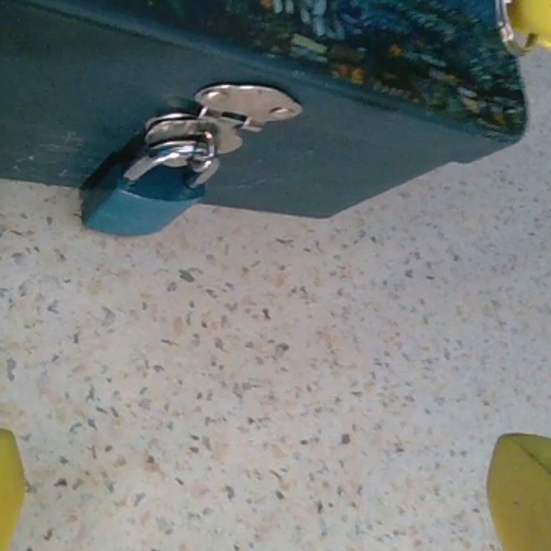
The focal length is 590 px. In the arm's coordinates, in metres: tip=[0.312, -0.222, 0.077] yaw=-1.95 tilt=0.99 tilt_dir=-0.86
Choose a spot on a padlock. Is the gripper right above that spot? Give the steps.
Padlock: pixel (149, 190)
Where the gripper would land: (99, 464)
Offset right in the image ≈ -0.005 m, ignoring height (the point only appears right of the landing spot because of the viewpoint)
Offset up in the image ≈ 0.061 m
Image right, in the arm's axes = (cos(yaw), sin(yaw)) = (cos(-1.95), sin(-1.95)) = (-0.370, -0.929)
Image up, in the arm's axes = (-sin(yaw), cos(yaw)) = (0.929, -0.370)
Move = offset right × image right + offset up × image up = -0.005 × (-0.370, -0.929) + 0.061 × (0.929, -0.370) = (0.059, -0.018) m
New position = tip + move = (0.312, -0.222) + (0.059, -0.018) = (0.371, -0.240) m
Distance to move = √(0.059² + (-0.018)²) = 0.062 m
Lined up (within 0.02 m)? 0.062 ≥ 0.02, so no
